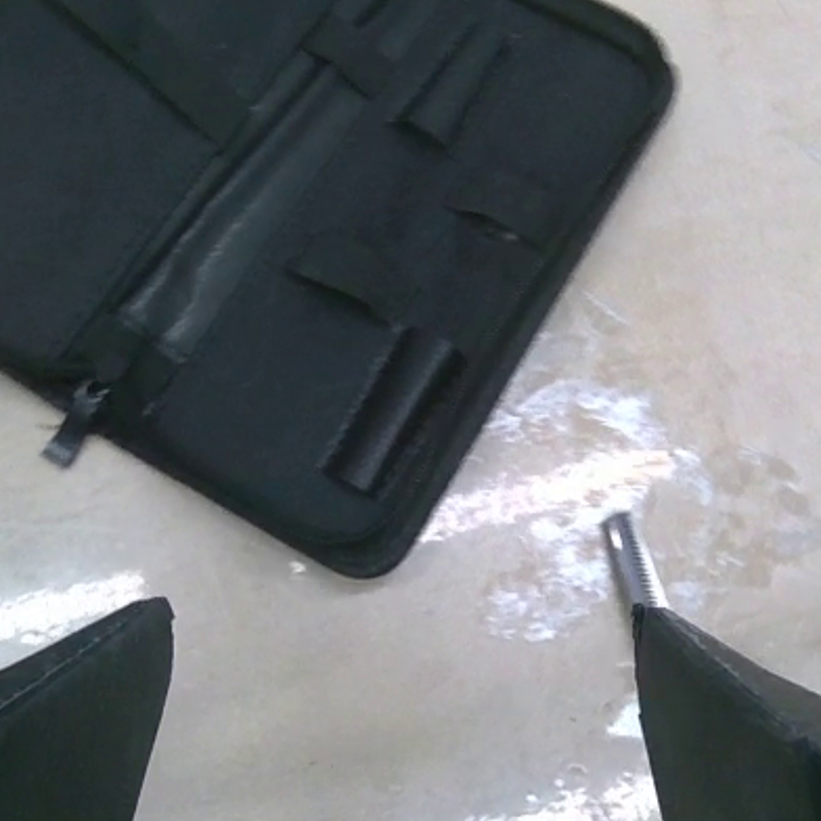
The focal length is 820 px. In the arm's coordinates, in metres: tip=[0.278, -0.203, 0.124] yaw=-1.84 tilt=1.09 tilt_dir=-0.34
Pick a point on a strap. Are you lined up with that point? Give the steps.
Strap: pixel (153, 42)
Where the gripper would land if it went straight down: (366, 651)
Error right in the picture: about -0.074 m
Error up in the picture: about 0.184 m
Picture right, in the arm's axes = (cos(yaw), sin(yaw)) = (cos(-1.84), sin(-1.84)) = (-0.266, -0.964)
Picture up, in the arm's axes = (-sin(yaw), cos(yaw)) = (0.964, -0.266)
Move = error right * picture right + error up * picture up = -0.074 * (-0.266, -0.964) + 0.184 * (0.964, -0.266) = (0.197, 0.022) m
Goal = tip + move = (0.278, -0.203) + (0.197, 0.022) = (0.475, -0.181) m
Distance to move = sqrt(0.197^2 + 0.022^2) = 0.198 m
Lined up (within 0.02 m)? 0.198 >= 0.02, so no
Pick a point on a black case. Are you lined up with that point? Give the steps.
Black case: pixel (267, 220)
Where the gripper would land if it went straight down: (366, 651)
Error right in the picture: about -0.038 m
Error up in the picture: about 0.136 m
Picture right, in the arm's axes = (cos(yaw), sin(yaw)) = (cos(-1.84), sin(-1.84)) = (-0.266, -0.964)
Picture up, in the arm's axes = (-sin(yaw), cos(yaw)) = (0.964, -0.266)
Move = error right * picture right + error up * picture up = -0.038 * (-0.266, -0.964) + 0.136 * (0.964, -0.266) = (0.141, 0.000) m
Goal = tip + move = (0.278, -0.203) + (0.141, 0.000) = (0.419, -0.203) m
Distance to move = sqrt(0.141^2 + 0.000^2) = 0.141 m
Lined up (within 0.02 m)? 0.141 >= 0.02, so no
